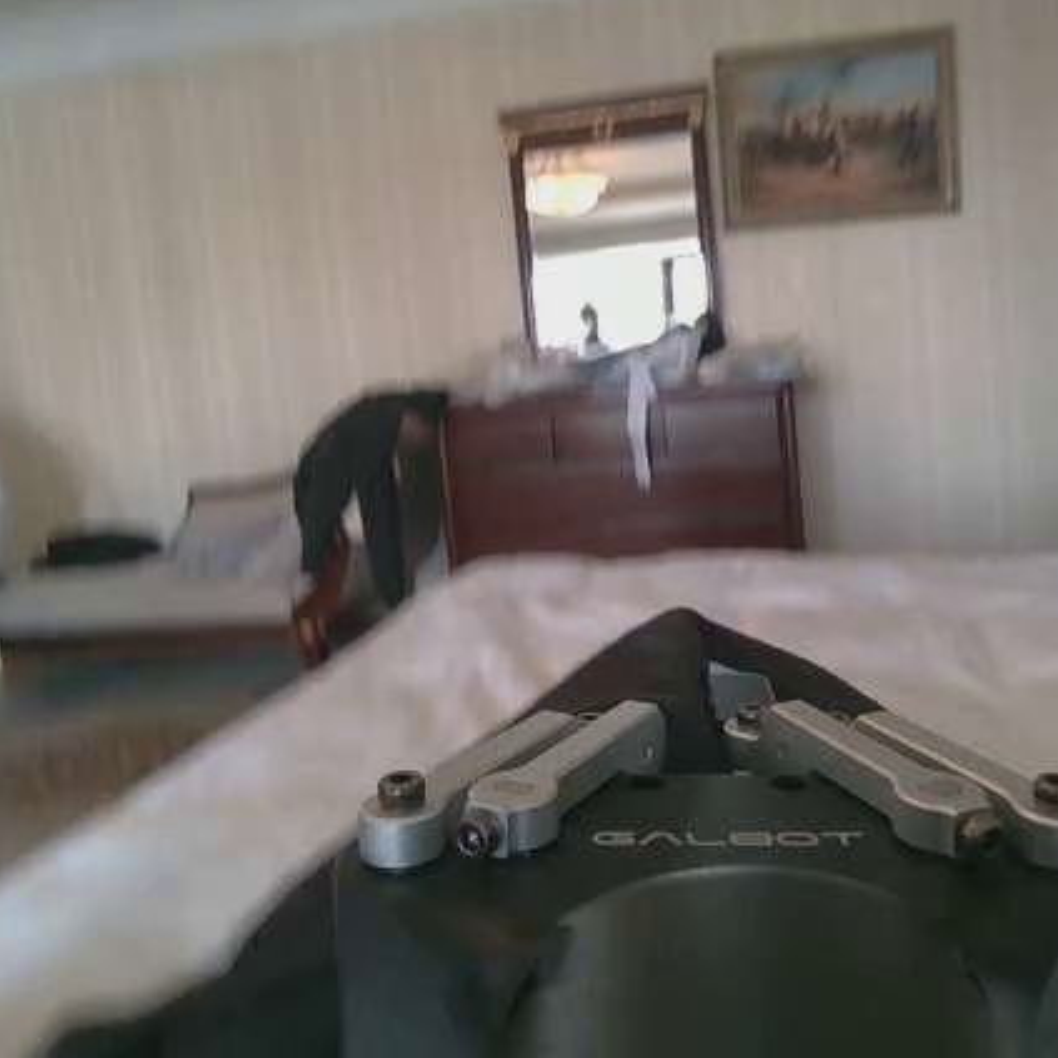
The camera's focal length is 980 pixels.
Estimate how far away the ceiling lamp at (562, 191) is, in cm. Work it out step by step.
Actual size ≈ 24.5 cm
Opposite edges: (532, 177), (593, 206)
Size in pixels = sqrt((593 - 532)^2 + (206 - 177)^2) = 68 px
Distance = focal length * actual size / size in pixels = 980 * 24.5 / 68 = 353.1 cm
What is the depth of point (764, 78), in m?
3.386
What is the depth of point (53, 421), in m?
3.969
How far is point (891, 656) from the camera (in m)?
1.046
